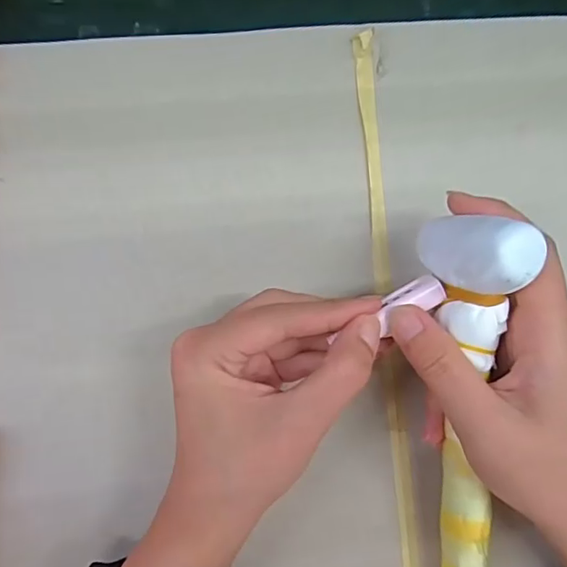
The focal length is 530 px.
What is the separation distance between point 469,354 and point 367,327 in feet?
0.148

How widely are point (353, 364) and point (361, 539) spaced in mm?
129

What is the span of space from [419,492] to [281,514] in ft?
0.252

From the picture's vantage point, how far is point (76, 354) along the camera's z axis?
289mm

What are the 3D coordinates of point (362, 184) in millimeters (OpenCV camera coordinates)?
(45, -56, 308)

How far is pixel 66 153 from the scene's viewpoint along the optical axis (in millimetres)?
302

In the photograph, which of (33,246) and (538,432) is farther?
(33,246)

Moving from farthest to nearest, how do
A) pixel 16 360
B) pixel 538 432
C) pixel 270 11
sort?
pixel 270 11 → pixel 16 360 → pixel 538 432

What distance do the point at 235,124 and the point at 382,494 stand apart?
8.84 inches

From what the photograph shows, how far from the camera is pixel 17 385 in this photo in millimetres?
283

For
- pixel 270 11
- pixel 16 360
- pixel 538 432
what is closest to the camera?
pixel 538 432

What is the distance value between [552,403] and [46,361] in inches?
9.73

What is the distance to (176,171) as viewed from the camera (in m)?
0.308

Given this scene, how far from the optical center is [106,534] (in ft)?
0.896

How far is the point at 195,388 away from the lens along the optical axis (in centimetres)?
22.4

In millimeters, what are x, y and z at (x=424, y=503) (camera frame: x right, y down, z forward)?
(78, 121, 289)

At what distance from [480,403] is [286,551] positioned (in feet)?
0.456

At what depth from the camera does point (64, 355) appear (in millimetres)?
288

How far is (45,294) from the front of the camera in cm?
29.1

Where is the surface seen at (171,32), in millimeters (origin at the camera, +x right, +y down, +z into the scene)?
(-63, -142, 310)

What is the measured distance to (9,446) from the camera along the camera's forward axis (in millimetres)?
279

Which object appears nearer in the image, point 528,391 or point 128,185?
point 528,391

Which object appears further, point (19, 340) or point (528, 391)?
point (19, 340)
